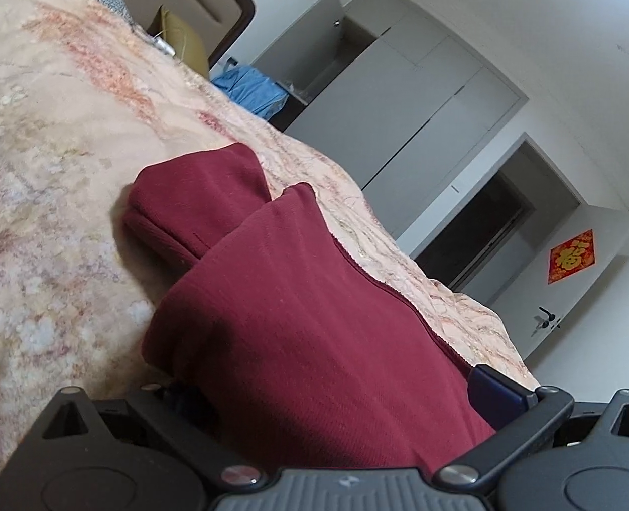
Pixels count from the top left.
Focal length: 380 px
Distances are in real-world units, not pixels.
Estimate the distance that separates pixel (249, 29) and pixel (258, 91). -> Approx. 1.6 ft
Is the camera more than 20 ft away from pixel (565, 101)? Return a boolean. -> False
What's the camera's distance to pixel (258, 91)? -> Approx. 8.5 ft
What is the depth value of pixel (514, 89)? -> Approx. 8.9 ft
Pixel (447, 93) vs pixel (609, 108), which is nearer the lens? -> Pixel (609, 108)
